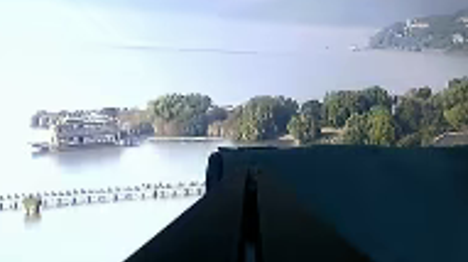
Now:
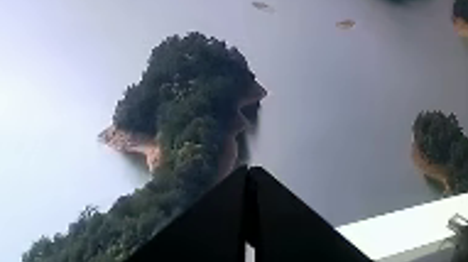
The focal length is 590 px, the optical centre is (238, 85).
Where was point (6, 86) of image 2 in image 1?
[82, 85]
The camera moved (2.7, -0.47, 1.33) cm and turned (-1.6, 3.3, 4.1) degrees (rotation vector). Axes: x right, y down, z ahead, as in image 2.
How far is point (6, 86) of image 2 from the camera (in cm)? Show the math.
Match in image 1: (82, 85)
Lens distortion: small
Corrected for the turn = (82, 85) rotated by (1.6, -3.3, -4.1) degrees = (45, 81)
Shift in x = 45 − 6 = 39 px
Pixels from centre = 45 − 238 = -193 px
Depth = (focal length × move right − pixels from centre × move ahead) / shift = (590 × 2.7 − (-193) × 1.33) / 39 = (1593 − (-256.69)) / 39 = 1849.69 / 39 = 47.4 cm
